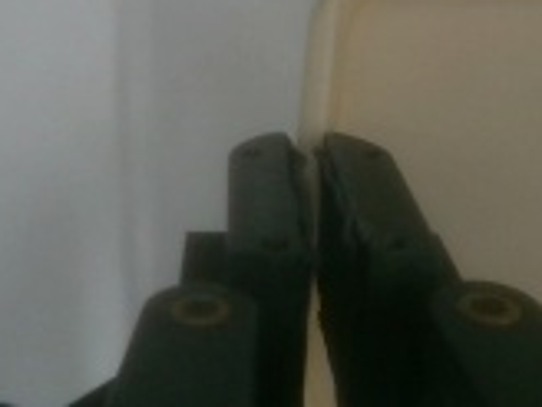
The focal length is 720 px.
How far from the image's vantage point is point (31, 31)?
0.14 m

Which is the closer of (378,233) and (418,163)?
(378,233)

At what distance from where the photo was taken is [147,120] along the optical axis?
150 millimetres

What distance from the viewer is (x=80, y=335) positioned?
13.9 cm

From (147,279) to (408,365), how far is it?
0.08 m

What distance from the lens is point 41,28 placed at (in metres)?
0.14

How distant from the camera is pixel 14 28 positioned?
0.14 metres

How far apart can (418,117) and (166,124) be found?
0.05 metres

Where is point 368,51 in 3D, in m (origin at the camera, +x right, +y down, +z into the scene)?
(0.018, -0.028, 0.131)

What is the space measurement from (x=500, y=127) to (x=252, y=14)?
2.52 inches

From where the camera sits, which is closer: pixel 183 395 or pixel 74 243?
pixel 183 395

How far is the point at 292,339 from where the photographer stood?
78mm

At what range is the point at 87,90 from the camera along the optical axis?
0.15m

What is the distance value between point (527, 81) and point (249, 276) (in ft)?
0.24

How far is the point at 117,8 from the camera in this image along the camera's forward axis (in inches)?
5.94

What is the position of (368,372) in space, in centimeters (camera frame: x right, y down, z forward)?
(1.0, 1.8, 7.9)

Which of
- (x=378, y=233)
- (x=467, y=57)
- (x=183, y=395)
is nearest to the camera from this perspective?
(x=183, y=395)

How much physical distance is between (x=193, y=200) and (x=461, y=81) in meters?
0.06

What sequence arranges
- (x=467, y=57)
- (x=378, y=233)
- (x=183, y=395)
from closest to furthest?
1. (x=183, y=395)
2. (x=378, y=233)
3. (x=467, y=57)

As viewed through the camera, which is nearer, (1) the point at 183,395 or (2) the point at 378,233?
(1) the point at 183,395

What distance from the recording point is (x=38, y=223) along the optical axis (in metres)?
0.14

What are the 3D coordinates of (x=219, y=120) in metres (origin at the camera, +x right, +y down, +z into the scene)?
(-0.011, -0.018, 0.156)

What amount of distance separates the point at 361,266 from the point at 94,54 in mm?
92
